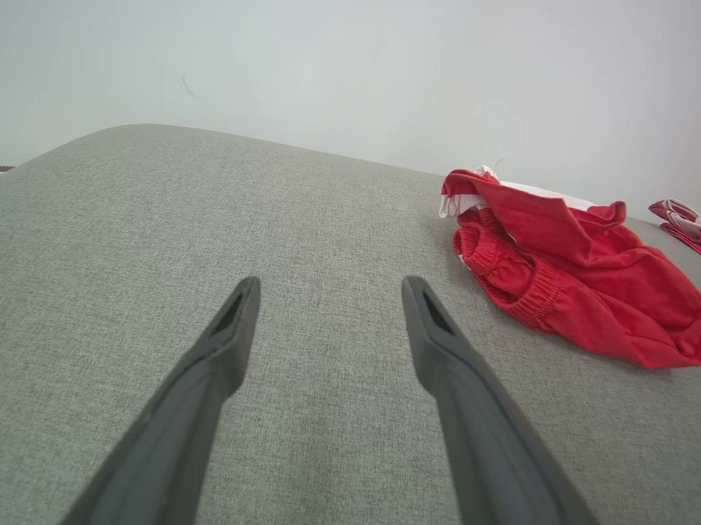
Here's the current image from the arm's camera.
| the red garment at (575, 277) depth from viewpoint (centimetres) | 24.3 |
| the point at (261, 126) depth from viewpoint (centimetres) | 58.8 |
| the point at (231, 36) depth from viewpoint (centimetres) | 51.4 |
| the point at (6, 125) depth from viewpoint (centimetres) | 57.1 |
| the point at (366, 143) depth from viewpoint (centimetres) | 60.6 |
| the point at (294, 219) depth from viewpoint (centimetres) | 27.9 |
